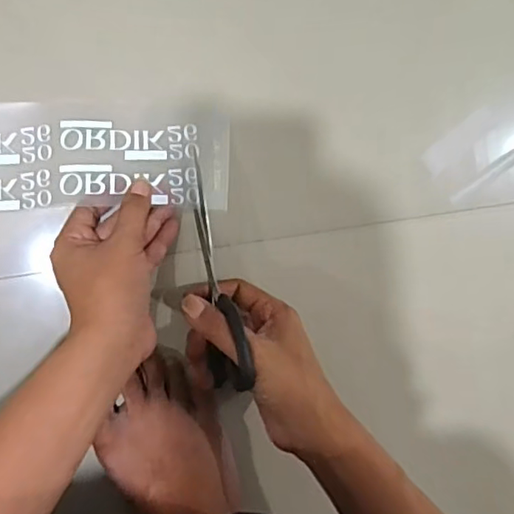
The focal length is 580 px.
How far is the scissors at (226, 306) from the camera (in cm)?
47.4
